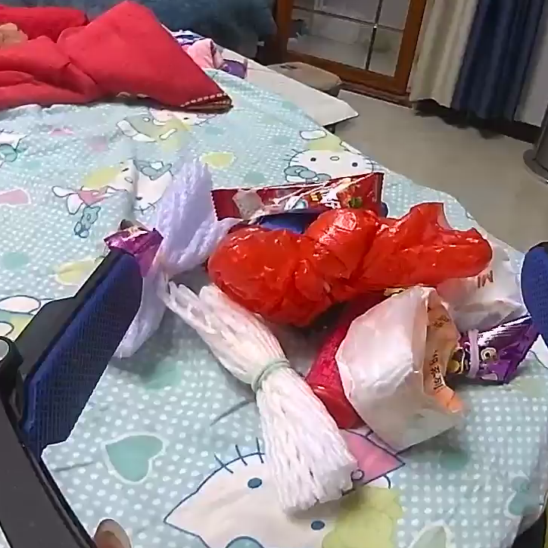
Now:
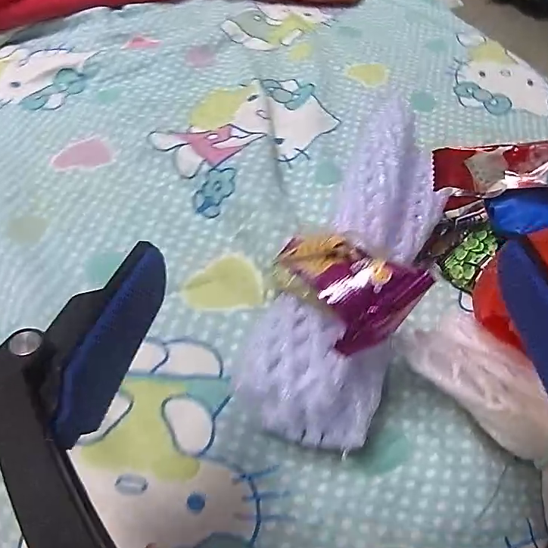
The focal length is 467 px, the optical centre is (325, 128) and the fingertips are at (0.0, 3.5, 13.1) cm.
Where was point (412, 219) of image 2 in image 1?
[199, 236]
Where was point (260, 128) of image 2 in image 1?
[124, 187]
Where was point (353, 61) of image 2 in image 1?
[210, 151]
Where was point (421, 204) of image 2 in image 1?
[208, 228]
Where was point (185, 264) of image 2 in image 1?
[61, 259]
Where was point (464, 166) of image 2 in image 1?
[232, 201]
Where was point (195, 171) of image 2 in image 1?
[77, 209]
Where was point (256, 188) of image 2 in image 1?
[110, 218]
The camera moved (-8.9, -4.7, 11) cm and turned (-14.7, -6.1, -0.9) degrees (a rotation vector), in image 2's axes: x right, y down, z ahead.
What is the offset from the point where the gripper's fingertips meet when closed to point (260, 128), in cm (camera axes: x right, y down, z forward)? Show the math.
Same point in image 1: (124, 187)
Lens distortion: too large to triangulate
Estimated depth ≈ 26.1 cm
Right of the camera = (x - centre x) × depth / focal length = (260 - 325) × 26.1 / 467 = -3.6 cm
Down from the camera = (y - centre y) × depth / focal length = (128 - 128) × 26.1 / 467 = 0.0 cm
Offset = (right, down, depth) - fingertips = (-3.6, 0.0, 26.1) - (0.0, 3.5, 13.1) = (-3.6, -3.5, 13.0) cm
Is that point where the fingertips would close? no
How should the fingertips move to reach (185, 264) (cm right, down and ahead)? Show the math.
Same point in image 1: (61, 259)
Lens distortion: too large to triangulate
Estimated depth ≈ 19.6 cm
Right of the camera ≈ -6.3 cm
Down from the camera ≈ 6.1 cm
Offset = (right, down, depth) - fingertips = (-6.3, 6.1, 19.6) - (0.0, 3.5, 13.1) = (-6.3, 2.6, 6.5) cm
Is that point where the fingertips would close? no
